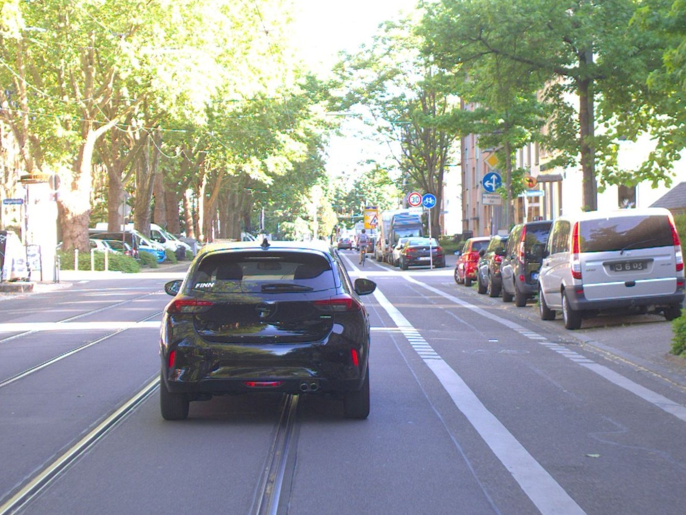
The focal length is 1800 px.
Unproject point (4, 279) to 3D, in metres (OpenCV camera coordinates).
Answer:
(-9.10, 0.59, 48.27)

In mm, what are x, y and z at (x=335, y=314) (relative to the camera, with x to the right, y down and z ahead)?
(-59, 434, 13694)

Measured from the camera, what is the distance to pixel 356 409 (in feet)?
46.6

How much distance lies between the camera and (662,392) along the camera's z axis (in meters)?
18.5

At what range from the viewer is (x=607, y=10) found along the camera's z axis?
111 feet

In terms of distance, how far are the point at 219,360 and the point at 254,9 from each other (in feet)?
210

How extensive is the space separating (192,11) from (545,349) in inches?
2006

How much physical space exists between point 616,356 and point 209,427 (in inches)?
418

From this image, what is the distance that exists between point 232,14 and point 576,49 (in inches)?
1687

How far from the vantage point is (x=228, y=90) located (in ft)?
255

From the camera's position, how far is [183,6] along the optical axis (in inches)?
2832

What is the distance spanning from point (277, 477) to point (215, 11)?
6394cm

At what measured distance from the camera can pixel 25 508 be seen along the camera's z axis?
10030mm

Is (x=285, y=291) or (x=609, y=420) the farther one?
(x=609, y=420)

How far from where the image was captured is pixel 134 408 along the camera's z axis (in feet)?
52.2

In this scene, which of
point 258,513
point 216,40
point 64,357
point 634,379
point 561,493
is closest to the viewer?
point 258,513

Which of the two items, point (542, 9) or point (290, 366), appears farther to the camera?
point (542, 9)

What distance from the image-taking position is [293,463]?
1216cm

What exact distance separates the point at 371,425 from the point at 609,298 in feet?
48.2

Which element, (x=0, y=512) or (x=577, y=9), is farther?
(x=577, y=9)

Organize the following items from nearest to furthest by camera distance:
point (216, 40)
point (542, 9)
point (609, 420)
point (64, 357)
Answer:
point (609, 420)
point (64, 357)
point (542, 9)
point (216, 40)

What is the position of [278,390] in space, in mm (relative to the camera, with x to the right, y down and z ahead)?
(-492, 999, 13559)

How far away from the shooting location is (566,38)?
33375mm
